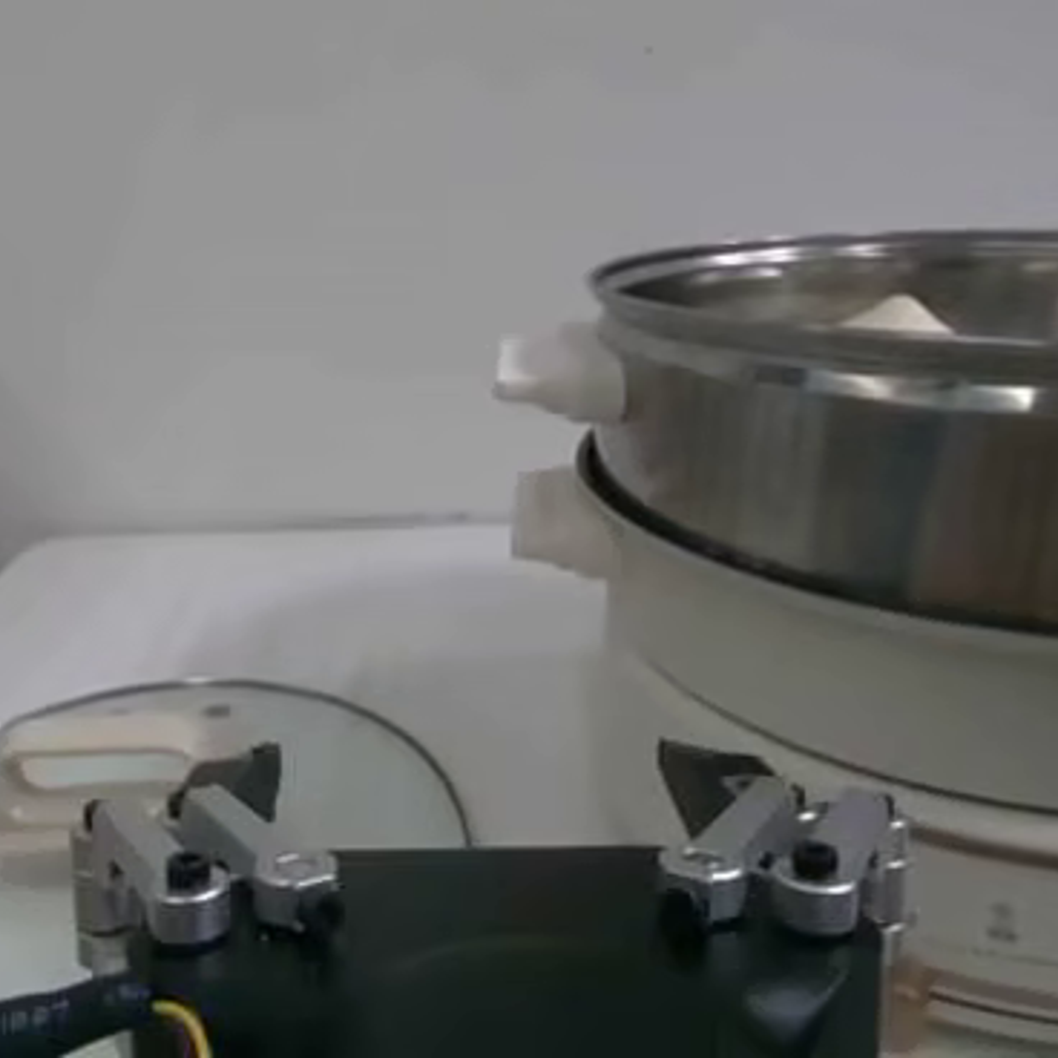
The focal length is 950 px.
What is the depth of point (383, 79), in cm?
63.4
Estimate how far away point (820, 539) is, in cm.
25.8
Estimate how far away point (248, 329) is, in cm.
69.9
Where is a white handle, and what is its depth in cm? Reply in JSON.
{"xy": [559, 369], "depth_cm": 33.1}
